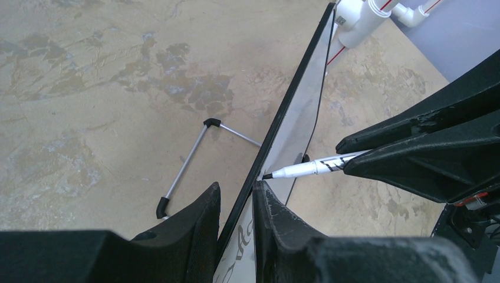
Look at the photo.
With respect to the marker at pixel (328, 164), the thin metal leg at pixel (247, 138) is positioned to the left in the frame.
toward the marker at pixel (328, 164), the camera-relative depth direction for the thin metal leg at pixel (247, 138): closer
